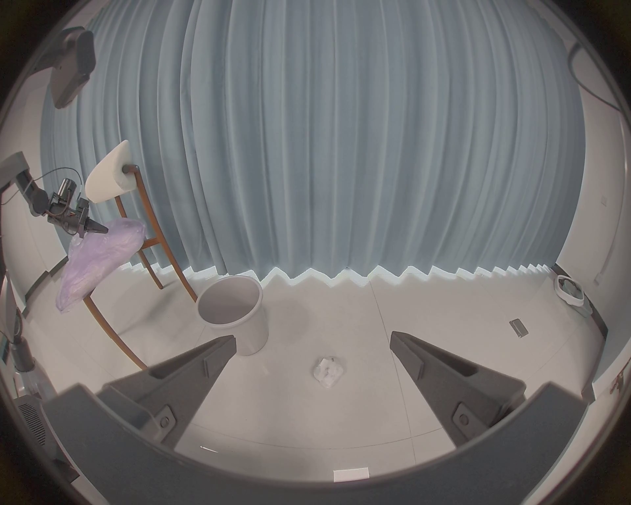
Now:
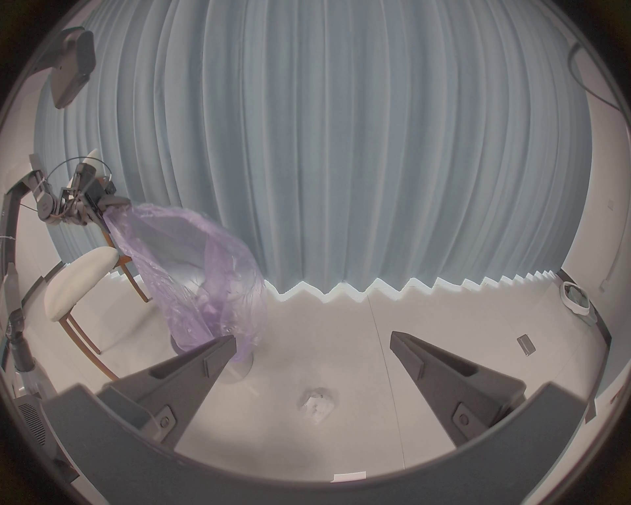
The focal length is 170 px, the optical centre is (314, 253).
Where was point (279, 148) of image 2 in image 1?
[294, 149]
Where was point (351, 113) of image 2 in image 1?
[356, 121]
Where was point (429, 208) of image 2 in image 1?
[422, 202]
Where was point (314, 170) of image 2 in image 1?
[324, 168]
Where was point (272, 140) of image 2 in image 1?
[289, 142]
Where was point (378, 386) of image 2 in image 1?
[381, 357]
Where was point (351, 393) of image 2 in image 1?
[357, 363]
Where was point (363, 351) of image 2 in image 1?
[366, 327]
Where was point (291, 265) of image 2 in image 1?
[301, 252]
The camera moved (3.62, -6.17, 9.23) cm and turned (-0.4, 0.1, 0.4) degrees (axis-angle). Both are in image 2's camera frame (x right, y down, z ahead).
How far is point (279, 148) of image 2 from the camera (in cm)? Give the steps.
In image 1: (294, 149)
Lens distortion: too large to triangulate
Depth ≈ 50.8 cm
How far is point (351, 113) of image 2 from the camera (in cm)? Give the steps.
In image 1: (356, 121)
Lens distortion: too large to triangulate
Depth ≈ 44.7 cm
